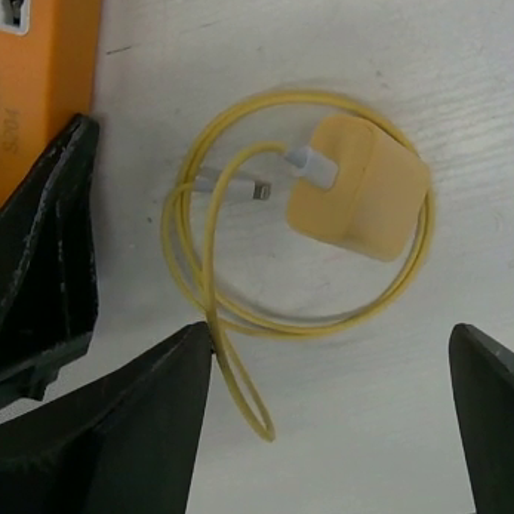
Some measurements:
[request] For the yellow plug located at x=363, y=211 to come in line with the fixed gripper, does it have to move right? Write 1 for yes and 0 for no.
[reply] 0
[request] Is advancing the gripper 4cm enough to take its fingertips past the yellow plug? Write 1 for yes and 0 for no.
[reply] 0
